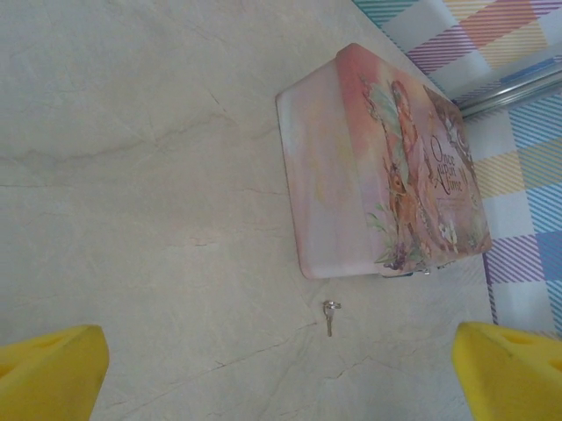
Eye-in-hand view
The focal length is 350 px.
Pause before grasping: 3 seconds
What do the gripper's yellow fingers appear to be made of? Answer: Plastic or rubber
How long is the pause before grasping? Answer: The pause before grasping is 3 seconds.
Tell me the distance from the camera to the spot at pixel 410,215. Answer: The spot at pixel 410,215 sits about 26.6 centimeters away.
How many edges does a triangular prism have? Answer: A triangular prism has nine edges.
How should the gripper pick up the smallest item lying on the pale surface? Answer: It should close its fingertips gently and precisely around the item, as it is thin and lies nearly flat.
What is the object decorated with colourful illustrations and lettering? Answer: It is a box with a storybook-style design.
